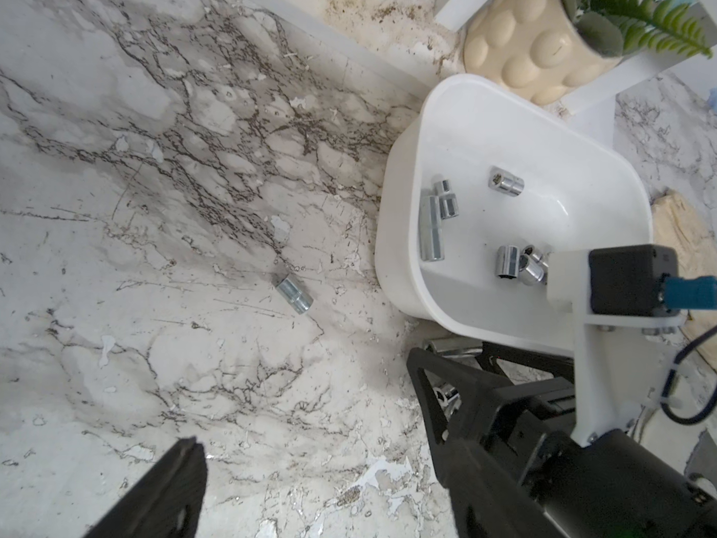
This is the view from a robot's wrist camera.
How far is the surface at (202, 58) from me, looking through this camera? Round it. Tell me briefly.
The depth is 22 centimeters.
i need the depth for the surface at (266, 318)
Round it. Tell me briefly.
23 centimeters.
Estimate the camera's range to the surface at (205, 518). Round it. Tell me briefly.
That's 20 centimeters.
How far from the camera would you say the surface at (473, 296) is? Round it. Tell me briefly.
Its depth is about 31 centimeters.
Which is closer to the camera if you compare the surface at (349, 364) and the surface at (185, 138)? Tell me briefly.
The surface at (185, 138).
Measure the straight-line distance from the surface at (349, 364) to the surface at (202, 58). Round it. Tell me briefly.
The distance is about 22 centimeters.
